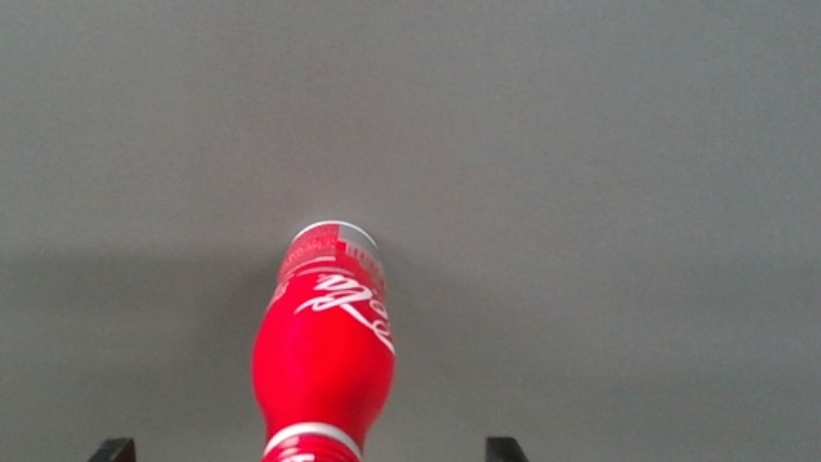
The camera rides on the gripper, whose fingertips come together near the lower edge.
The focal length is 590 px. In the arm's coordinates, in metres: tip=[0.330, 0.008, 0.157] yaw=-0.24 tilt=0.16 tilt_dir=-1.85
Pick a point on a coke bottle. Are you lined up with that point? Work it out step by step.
Coke bottle: at (323, 352)
Going straight down, the gripper lands at: (304, 448)
Offset right in the picture ≈ 0.004 m
Offset up in the picture ≈ 0.012 m
Picture right, in the arm's axes = (cos(yaw), sin(yaw)) = (cos(-0.24), sin(-0.24)) = (0.971, -0.238)
Picture up, in the arm's axes = (-sin(yaw), cos(yaw)) = (0.238, 0.971)
Move = offset right × picture right + offset up × picture up = 0.004 × (0.971, -0.238) + 0.012 × (0.238, 0.971) = (0.007, 0.011) m
Goal = tip + move = (0.330, 0.008) + (0.007, 0.011) = (0.337, 0.019) m
Length of the move = √(0.007² + 0.011²) = 0.013 m
Lined up (within 0.02 m)? 0.013 < 0.02, so yes
